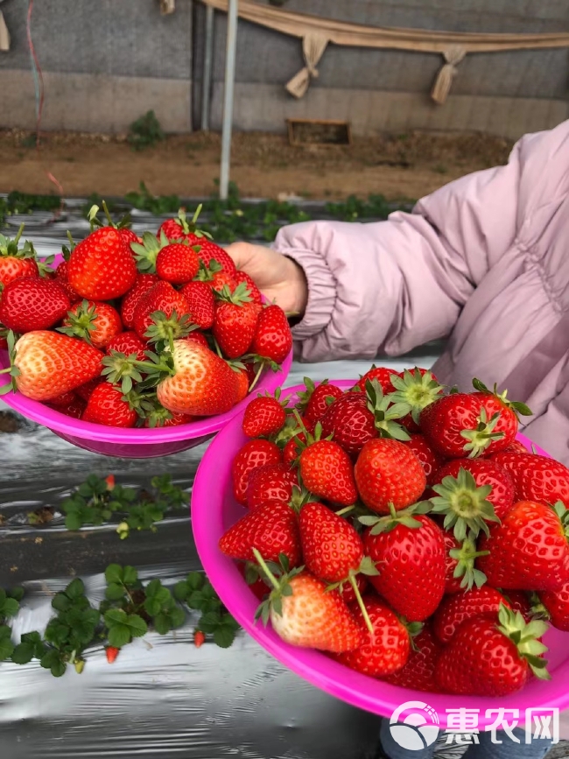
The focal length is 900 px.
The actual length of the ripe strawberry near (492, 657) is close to 2.0 in.
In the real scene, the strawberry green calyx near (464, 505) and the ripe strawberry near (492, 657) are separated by 2.5 in, point to point.
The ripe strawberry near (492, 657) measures 1.3 in across.
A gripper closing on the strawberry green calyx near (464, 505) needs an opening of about 1.2 in.
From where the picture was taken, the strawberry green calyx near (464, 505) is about 15.5 in away.
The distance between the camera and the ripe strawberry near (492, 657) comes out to 14.7 in.
